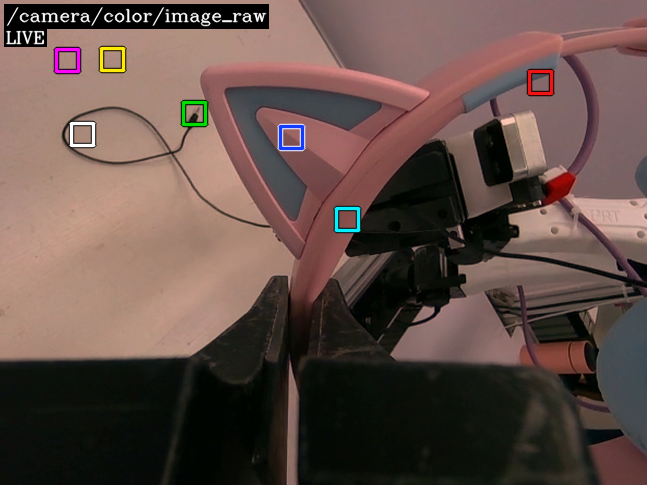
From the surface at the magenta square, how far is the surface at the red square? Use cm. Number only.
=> 68.0
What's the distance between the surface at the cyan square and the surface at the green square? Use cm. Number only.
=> 50.6
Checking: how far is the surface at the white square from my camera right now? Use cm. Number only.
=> 45.8
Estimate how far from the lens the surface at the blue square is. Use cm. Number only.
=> 10.6
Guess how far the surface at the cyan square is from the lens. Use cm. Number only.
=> 11.2
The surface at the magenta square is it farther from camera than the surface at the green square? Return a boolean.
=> False
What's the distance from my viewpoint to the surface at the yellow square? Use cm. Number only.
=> 50.2
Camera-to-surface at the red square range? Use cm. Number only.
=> 69.3
